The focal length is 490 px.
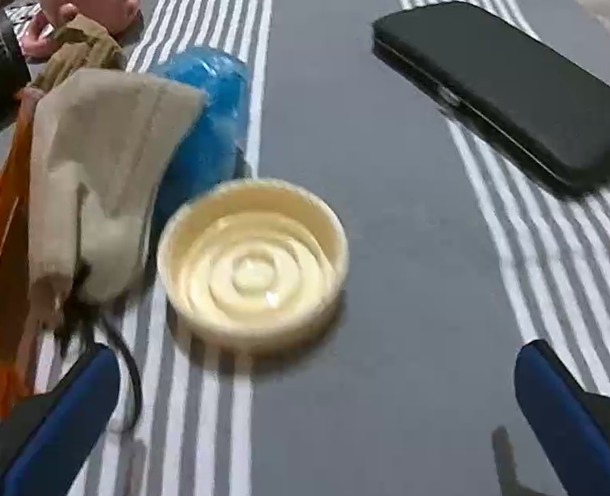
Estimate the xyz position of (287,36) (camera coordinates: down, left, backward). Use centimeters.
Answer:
(-12.7, 1.1, -27.4)

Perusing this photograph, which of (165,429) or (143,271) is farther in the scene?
(143,271)

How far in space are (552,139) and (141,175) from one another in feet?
0.540

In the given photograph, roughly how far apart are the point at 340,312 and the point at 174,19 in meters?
0.250

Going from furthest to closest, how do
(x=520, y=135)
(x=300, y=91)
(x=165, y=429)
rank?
(x=300, y=91) → (x=520, y=135) → (x=165, y=429)

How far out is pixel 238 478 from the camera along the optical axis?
0.125m

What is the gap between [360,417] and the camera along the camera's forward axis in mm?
135

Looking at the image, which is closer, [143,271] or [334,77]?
[143,271]

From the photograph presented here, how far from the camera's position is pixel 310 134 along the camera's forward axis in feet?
0.706

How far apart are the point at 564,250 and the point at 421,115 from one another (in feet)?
0.310

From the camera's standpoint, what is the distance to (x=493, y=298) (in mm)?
157

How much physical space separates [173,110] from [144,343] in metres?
0.078

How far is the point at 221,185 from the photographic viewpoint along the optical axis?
0.555 ft

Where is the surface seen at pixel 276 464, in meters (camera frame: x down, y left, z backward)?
(0.061, 0.008, -0.127)

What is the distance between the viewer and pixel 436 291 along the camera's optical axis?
16.1 centimetres

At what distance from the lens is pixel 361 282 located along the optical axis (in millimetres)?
165

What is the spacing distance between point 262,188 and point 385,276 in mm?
52

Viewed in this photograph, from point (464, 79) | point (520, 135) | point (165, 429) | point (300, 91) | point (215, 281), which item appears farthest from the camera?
point (300, 91)

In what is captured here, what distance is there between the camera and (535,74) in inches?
8.44

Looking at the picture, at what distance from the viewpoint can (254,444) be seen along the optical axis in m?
0.131

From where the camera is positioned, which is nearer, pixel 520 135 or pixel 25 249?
pixel 25 249

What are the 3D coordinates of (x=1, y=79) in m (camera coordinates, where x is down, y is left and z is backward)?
(-0.089, 0.171, -0.223)

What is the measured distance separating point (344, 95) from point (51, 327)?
170 mm
